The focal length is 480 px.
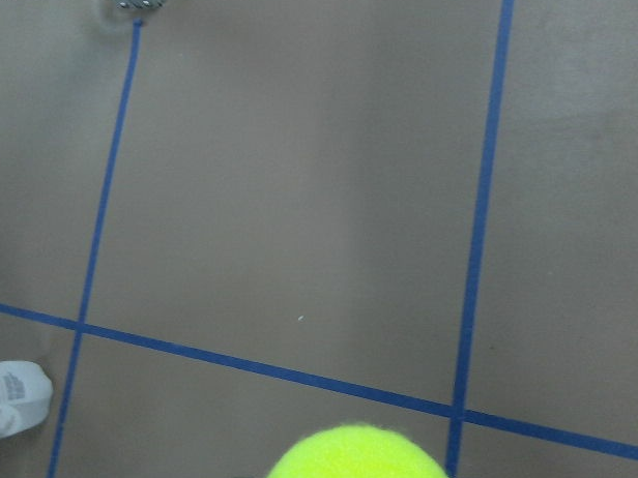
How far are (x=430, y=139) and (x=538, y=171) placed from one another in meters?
0.10

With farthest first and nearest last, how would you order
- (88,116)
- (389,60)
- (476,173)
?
(88,116), (389,60), (476,173)

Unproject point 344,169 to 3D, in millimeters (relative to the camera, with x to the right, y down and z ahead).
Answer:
(24, -66, 454)

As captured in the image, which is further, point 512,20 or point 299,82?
point 299,82

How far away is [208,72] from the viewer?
0.52m

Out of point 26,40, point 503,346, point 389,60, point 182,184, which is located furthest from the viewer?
point 26,40

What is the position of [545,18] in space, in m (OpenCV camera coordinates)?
(0.198, -0.194, 0.419)

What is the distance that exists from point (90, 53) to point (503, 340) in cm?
56.0

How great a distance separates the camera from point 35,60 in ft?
1.98

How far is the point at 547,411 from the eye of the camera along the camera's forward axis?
371 mm

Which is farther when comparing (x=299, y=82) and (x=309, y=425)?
(x=299, y=82)

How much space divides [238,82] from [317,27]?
0.10 m

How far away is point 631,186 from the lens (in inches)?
14.87

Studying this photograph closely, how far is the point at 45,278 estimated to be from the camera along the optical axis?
544 millimetres

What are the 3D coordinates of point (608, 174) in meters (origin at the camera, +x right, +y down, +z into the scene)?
(0.232, -0.052, 0.384)

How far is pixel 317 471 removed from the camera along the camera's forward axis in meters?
0.14

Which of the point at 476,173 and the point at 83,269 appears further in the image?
the point at 83,269

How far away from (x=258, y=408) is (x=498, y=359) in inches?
8.55

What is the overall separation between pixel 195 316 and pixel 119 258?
115 mm

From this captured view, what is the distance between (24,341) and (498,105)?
0.56 m

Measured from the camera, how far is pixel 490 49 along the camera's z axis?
0.43m

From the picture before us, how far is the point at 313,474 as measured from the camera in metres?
0.14

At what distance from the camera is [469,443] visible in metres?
0.38
